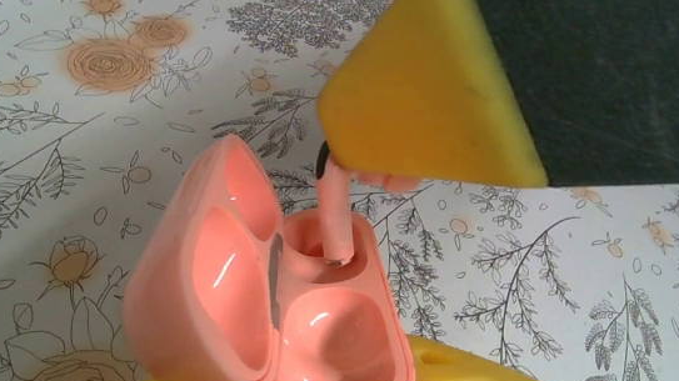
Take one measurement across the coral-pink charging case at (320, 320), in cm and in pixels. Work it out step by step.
Real size ≈ 4.0 cm
Edges: (152, 236), (413, 366)
Size in pixels = √((413 − 152)² + (366 − 236)²) = 292 px
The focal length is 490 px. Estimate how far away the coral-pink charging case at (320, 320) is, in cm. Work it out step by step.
Distance = focal length × real size / size in pixels = 490 × 4.0 / 292 = 6.7 cm
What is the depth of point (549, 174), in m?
0.07
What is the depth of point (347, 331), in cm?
7.7
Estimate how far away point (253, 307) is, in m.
0.07
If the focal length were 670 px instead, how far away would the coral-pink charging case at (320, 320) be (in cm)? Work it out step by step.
Distance = focal length × real size / size in pixels = 670 × 4.0 / 292 = 9.2 cm
